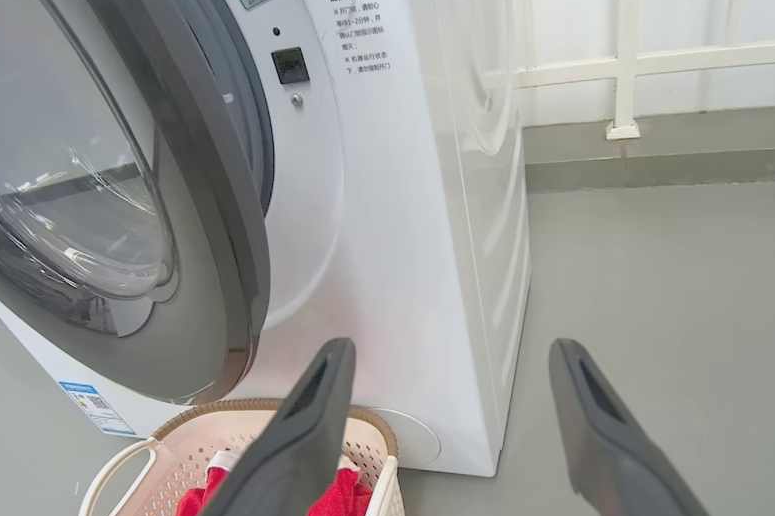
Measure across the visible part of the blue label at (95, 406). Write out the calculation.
Actual size ≈ 10.5 cm
Edge pixels: (72, 382), (121, 435)
Size in pixels = sqrt((121 - 72)^2 + (435 - 382)^2) = 72 px
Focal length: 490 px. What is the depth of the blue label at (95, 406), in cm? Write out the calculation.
Depth = focal length * actual size / size in pixels = 490 * 10.5 / 72 = 71.5 cm
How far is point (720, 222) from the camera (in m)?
0.878
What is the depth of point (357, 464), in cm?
51.0
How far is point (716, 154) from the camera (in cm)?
96.8
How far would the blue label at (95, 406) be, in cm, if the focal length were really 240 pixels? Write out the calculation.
Depth = focal length * actual size / size in pixels = 240 * 10.5 / 72 = 35.0 cm
